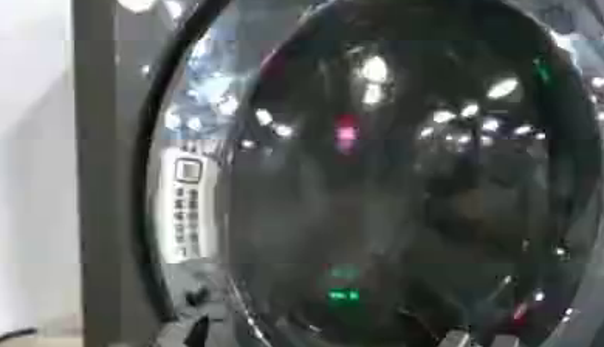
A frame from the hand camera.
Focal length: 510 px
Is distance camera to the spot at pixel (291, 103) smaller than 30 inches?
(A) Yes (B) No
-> A
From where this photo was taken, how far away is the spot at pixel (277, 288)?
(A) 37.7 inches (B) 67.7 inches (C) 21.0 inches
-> C
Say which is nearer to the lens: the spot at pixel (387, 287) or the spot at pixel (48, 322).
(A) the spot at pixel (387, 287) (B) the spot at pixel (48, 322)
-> A
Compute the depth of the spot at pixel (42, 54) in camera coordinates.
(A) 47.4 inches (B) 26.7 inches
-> A
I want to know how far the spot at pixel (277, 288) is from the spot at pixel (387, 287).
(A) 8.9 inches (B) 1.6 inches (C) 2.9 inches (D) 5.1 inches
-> D
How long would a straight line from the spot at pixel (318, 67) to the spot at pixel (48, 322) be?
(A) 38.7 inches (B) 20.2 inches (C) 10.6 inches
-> A
